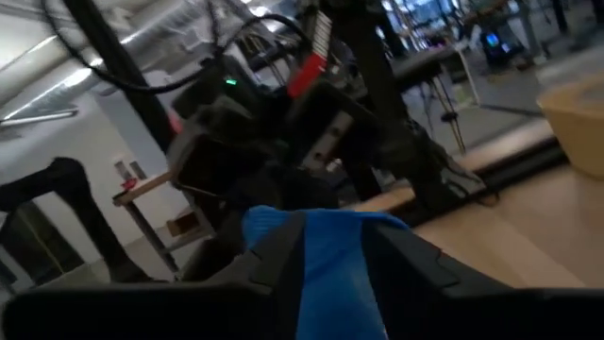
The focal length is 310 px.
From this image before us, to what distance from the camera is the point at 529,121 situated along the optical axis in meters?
2.347

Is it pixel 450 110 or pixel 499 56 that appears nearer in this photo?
pixel 450 110

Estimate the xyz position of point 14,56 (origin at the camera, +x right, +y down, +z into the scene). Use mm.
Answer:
(-3293, -1306, 3431)

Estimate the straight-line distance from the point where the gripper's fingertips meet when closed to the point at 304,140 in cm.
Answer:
10.8

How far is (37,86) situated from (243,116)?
5.315 metres

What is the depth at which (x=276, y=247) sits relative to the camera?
0.245 ft

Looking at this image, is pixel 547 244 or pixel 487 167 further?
pixel 487 167

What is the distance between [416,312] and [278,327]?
1.18 inches

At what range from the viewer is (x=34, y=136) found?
4.419 meters

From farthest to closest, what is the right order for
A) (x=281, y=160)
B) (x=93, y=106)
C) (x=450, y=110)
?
1. (x=93, y=106)
2. (x=450, y=110)
3. (x=281, y=160)

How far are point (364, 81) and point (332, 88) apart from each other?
13.17 inches

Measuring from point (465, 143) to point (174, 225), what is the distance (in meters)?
2.674

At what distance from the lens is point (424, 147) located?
19.58 inches

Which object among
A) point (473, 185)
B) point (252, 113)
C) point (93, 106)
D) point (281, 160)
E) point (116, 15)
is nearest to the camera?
point (281, 160)

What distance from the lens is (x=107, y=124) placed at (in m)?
4.504

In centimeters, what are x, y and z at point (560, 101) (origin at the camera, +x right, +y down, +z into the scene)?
(38.8, -10.6, 45.9)

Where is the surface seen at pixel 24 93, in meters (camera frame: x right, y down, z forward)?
(-3.777, -1.040, 4.059)

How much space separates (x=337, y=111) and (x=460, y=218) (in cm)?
40.2

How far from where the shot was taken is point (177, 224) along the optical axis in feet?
9.051

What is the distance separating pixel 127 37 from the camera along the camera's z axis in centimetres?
379.7

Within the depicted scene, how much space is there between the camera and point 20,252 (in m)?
4.385

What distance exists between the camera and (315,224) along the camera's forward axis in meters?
0.117

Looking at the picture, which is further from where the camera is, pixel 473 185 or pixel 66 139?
pixel 66 139

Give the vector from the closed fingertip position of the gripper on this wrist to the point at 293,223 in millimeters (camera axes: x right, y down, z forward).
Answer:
(-14, -3, -16)

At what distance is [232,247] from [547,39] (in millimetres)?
4682

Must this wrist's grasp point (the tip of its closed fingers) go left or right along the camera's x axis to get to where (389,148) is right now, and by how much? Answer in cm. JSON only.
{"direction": "right", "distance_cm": 13.1}

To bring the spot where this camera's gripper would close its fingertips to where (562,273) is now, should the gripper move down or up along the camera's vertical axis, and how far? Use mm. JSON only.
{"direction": "down", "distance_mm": 94}
